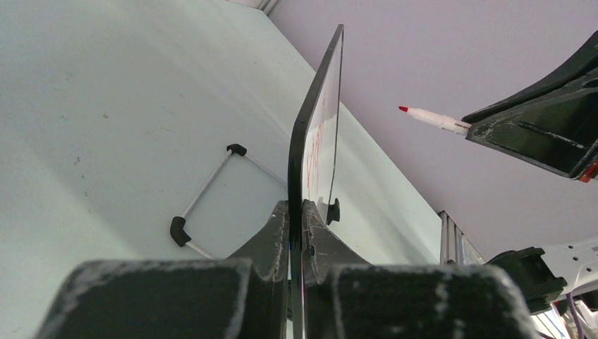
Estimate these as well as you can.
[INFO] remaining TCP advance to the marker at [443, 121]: 9.5 centimeters
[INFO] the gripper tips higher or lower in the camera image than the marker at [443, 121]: Lower
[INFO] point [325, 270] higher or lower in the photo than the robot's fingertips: Lower
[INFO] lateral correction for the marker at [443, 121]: Right
